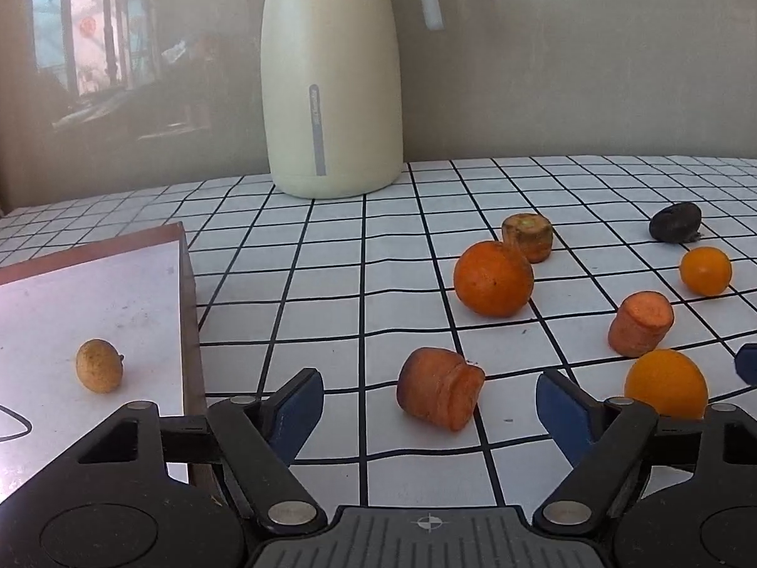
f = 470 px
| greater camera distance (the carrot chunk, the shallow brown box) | shallow brown box |
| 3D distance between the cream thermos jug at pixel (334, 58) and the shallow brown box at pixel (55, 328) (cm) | 29 |
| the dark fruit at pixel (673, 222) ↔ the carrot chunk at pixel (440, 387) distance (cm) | 24 |
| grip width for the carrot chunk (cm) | 3 |
